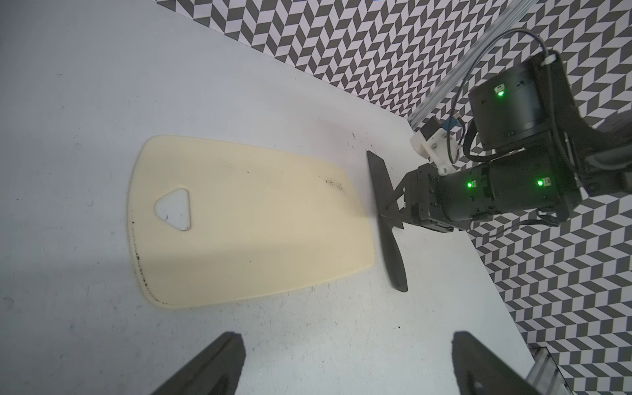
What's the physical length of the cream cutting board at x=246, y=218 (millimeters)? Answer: My estimate is 322 millimeters.
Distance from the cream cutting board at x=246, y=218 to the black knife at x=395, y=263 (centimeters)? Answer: Around 25.7 centimeters.
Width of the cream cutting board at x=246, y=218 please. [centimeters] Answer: Something like 20.1 centimeters.
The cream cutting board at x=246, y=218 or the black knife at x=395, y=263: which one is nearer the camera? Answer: The cream cutting board is closest.
